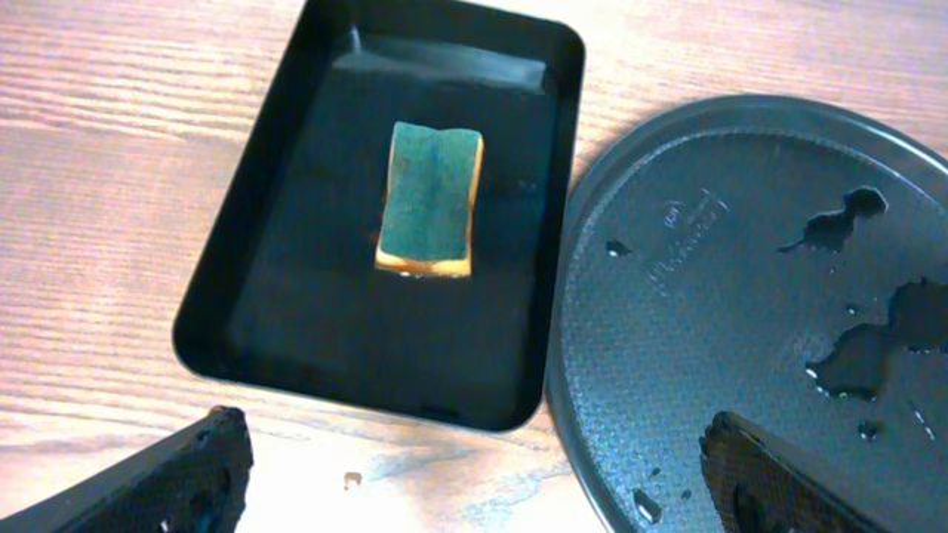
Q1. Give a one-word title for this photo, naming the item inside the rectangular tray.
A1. Sponge

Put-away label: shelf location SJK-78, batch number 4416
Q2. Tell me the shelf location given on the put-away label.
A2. The shelf location is SJK-78.

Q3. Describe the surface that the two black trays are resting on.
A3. The trays are resting on a light brown surface with a wood grain.

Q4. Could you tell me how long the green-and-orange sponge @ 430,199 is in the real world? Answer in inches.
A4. 3.6

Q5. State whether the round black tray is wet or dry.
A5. Wet, with small puddles

